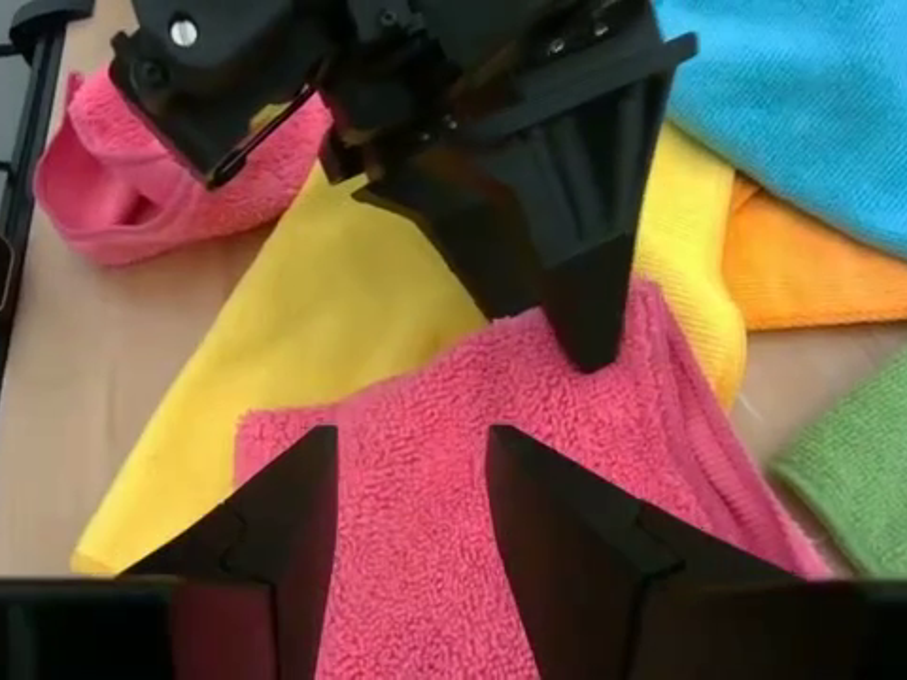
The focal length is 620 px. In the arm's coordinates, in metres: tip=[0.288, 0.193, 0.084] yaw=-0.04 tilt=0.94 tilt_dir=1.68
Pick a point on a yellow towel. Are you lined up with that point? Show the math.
Yellow towel: pixel (350, 305)
Where the gripper would land if it went straight down: (454, 555)
Error right in the image ~ -0.035 m
Error up in the image ~ 0.103 m
Image right, in the arm's axes = (cos(yaw), sin(yaw)) = (cos(-0.04), sin(-0.04)) = (0.999, -0.040)
Image up, in the arm's axes = (-sin(yaw), cos(yaw)) = (0.040, 0.999)
Move = error right * image right + error up * image up = -0.035 * (0.999, -0.040) + 0.103 * (0.040, 0.999) = (-0.031, 0.104) m
Goal = tip + move = (0.288, 0.193) + (-0.031, 0.104) = (0.257, 0.297) m
Distance to move = sqrt((-0.031)**2 + 0.104**2) = 0.109 m
Lined up (within 0.02 m)? 0.109 >= 0.02, so no
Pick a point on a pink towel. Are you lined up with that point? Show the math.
Pink towel: pixel (420, 607)
Where the gripper would land if it went straight down: (454, 555)
Error right in the image ~ -0.009 m
Error up in the image ~ -0.013 m
Image right, in the arm's axes = (cos(yaw), sin(yaw)) = (cos(-0.04), sin(-0.04)) = (0.999, -0.040)
Image up, in the arm's axes = (-sin(yaw), cos(yaw)) = (0.040, 0.999)
Move = error right * image right + error up * image up = -0.009 * (0.999, -0.040) + (-0.013) * (0.040, 0.999) = (-0.010, -0.013) m
Goal = tip + move = (0.288, 0.193) + (-0.010, -0.013) = (0.278, 0.180) m
Distance to move = sqrt((-0.010)**2 + (-0.013)**2) = 0.016 m
Lined up (within 0.02 m)? 0.016 < 0.02, so yes
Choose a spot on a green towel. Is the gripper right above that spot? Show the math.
Green towel: pixel (879, 463)
Where the gripper would land if it went straight down: (454, 555)
Error right in the image ~ 0.126 m
Error up in the image ~ 0.026 m
Image right, in the arm's axes = (cos(yaw), sin(yaw)) = (cos(-0.04), sin(-0.04)) = (0.999, -0.040)
Image up, in the arm's axes = (-sin(yaw), cos(yaw)) = (0.040, 0.999)
Move = error right * image right + error up * image up = 0.126 * (0.999, -0.040) + 0.026 * (0.040, 0.999) = (0.127, 0.021) m
Goal = tip + move = (0.288, 0.193) + (0.127, 0.021) = (0.415, 0.214) m
Distance to move = sqrt(0.127**2 + 0.021**2) = 0.129 m
Lined up (within 0.02 m)? 0.129 >= 0.02, so no
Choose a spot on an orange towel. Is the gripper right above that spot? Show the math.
Orange towel: pixel (807, 276)
Where the gripper would land if it went straight down: (454, 555)
Error right in the image ~ 0.132 m
Error up in the image ~ 0.097 m
Image right, in the arm's axes = (cos(yaw), sin(yaw)) = (cos(-0.04), sin(-0.04)) = (0.999, -0.040)
Image up, in the arm's axes = (-sin(yaw), cos(yaw)) = (0.040, 0.999)
Move = error right * image right + error up * image up = 0.132 * (0.999, -0.040) + 0.097 * (0.040, 0.999) = (0.136, 0.092) m
Goal = tip + move = (0.288, 0.193) + (0.136, 0.092) = (0.424, 0.285) m
Distance to move = sqrt(0.136**2 + 0.092**2) = 0.164 m
Lined up (within 0.02 m)? 0.164 >= 0.02, so no
